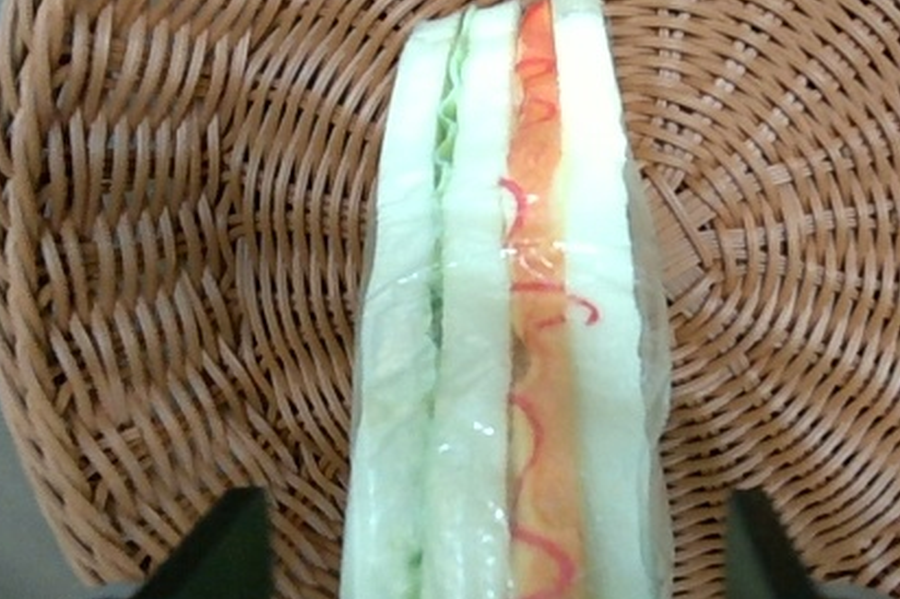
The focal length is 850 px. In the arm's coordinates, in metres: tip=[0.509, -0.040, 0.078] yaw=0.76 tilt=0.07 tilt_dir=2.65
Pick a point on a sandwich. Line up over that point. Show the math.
Sandwich: pixel (507, 405)
Going straight down, the gripper lands at: (504, 510)
Gap right in the image ≈ 0.004 m
Gap up in the image ≈ 0.028 m
Image right, in the arm's axes = (cos(yaw), sin(yaw)) = (cos(0.76), sin(0.76)) = (0.725, 0.689)
Image up, in the arm's axes = (-sin(yaw), cos(yaw)) = (-0.689, 0.725)
Move = gap right * image right + gap up * image up = 0.004 * (0.725, 0.689) + 0.028 * (-0.689, 0.725) = (-0.016, 0.023) m
Goal = tip + move = (0.509, -0.040) + (-0.016, 0.023) = (0.493, -0.017) m
Distance to move = sqrt((-0.016)^2 + 0.023^2) = 0.028 m
Lined up before the move (within 0.02 m)? 0.028 >= 0.02, so no
